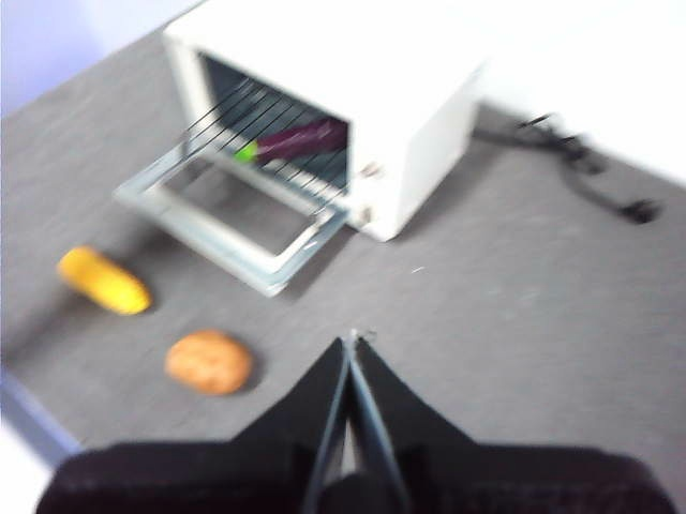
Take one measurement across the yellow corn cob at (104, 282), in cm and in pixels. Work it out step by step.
Actual size ≈ 5.1 cm
Endpoints: (93, 300), (116, 265)
Size in pixels = sqrt((116 - 93)^2 + (300 - 265)^2) = 42 px
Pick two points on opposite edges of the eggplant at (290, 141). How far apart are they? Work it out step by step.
Actual size ≈ 3.9 cm
Endpoints: (288, 128), (294, 158)
Size in pixels = sqrt((294 - 288)^2 + (158 - 128)^2) = 31 px
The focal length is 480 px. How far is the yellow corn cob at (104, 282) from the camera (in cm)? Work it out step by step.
Depth = focal length * actual size / size in pixels = 480 * 5.1 / 42 = 58.3 cm
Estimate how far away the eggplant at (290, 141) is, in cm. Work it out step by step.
Depth = focal length * actual size / size in pixels = 480 * 3.9 / 31 = 60.4 cm
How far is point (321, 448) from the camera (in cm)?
8.1
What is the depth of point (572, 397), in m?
0.562
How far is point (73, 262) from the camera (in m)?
0.612
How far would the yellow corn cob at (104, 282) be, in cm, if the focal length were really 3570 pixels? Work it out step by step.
Depth = focal length * actual size / size in pixels = 3570 * 5.1 / 42 = 433.5 cm
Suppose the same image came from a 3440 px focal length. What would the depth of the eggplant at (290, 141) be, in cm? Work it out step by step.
Depth = focal length * actual size / size in pixels = 3440 * 3.9 / 31 = 432.8 cm
